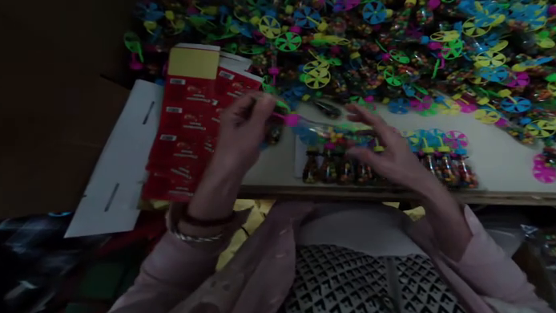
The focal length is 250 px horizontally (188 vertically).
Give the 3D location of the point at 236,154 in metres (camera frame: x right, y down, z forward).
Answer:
(-0.043, -0.006, 0.287)

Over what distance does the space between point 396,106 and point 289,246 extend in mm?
351

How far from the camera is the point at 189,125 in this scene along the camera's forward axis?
1.506ft

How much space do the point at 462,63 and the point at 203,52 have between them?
1.495ft

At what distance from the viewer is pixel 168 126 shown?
47.0 cm

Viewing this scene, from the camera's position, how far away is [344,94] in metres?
0.42

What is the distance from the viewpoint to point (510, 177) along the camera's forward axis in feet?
1.41

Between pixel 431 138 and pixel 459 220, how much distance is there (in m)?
0.19

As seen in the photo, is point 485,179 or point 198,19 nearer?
point 198,19

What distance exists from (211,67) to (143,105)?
144 millimetres

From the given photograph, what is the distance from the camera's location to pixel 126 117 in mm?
450

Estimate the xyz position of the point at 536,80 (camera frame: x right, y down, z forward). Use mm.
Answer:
(514, -192, 406)

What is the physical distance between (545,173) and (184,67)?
0.70 metres

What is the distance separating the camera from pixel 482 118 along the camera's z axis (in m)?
0.43

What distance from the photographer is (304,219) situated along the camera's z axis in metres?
0.43

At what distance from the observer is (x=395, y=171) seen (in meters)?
0.28

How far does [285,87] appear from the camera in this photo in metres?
0.45

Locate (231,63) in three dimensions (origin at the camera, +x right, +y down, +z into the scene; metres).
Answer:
(-0.079, -0.208, 0.420)

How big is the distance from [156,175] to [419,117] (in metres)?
0.49
